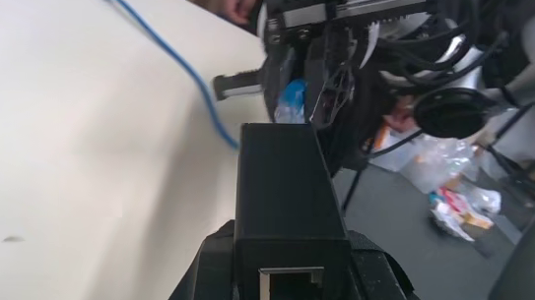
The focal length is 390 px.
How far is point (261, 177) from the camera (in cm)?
8.2
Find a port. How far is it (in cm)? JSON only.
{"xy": [291, 292], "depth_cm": 7.3}
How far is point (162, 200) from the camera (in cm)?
22.5
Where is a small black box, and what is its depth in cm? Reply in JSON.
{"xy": [293, 251], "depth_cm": 6.7}
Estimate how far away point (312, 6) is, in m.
0.19
